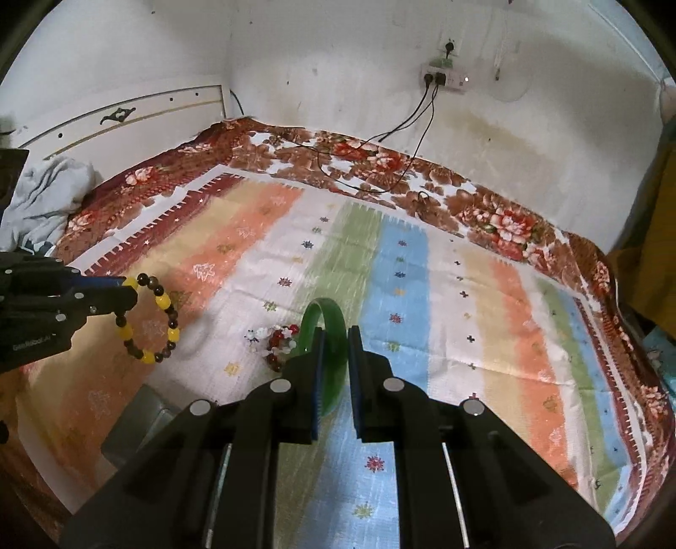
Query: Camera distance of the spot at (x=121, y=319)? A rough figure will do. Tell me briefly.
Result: Somewhere near 14 centimetres.
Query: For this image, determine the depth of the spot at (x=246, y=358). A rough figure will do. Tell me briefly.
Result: Approximately 30 centimetres.
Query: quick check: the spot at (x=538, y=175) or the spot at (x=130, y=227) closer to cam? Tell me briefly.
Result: It's the spot at (x=130, y=227).
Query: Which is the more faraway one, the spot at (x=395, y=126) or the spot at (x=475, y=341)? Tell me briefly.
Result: It would be the spot at (x=395, y=126).
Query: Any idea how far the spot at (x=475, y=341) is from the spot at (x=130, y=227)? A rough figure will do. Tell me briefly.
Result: Close to 73 centimetres.
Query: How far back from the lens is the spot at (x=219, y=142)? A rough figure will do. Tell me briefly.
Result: 83 centimetres, roughly.
